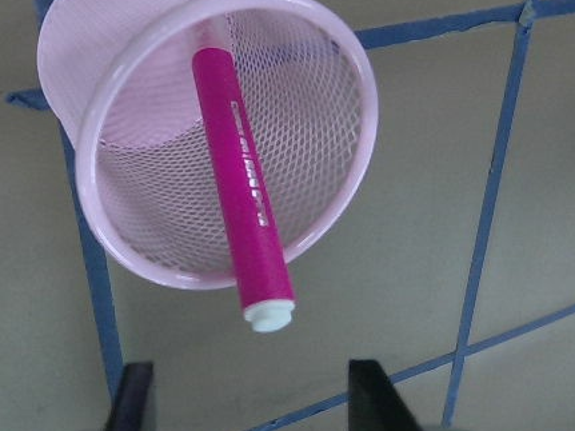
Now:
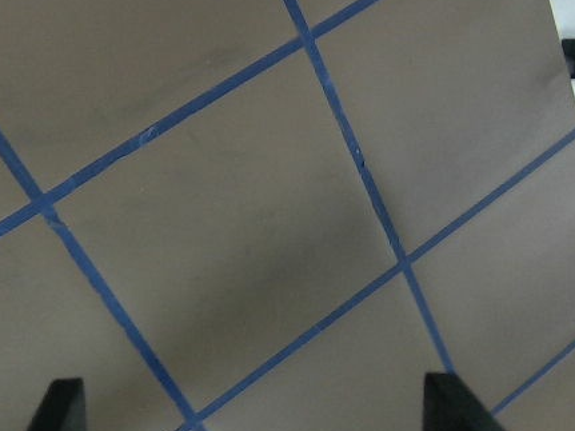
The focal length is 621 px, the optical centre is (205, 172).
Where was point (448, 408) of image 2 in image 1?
on the gripper
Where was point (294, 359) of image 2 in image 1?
out of view
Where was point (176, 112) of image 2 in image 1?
[311, 409]
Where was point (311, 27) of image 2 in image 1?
[469, 347]
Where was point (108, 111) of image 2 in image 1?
[249, 403]
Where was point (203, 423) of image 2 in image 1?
out of view
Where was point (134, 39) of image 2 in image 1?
[311, 339]
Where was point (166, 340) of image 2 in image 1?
out of view
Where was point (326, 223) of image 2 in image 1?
out of view
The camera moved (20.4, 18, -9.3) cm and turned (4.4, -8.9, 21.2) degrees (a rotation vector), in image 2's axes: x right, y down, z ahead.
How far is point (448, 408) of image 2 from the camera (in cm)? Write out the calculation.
In image 1: it moves with the camera, so can't triangulate
Depth by eye ~ 13.1 cm
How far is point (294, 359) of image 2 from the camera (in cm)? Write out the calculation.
In image 1: out of view, so can't triangulate
Depth by eye ~ 55.4 cm
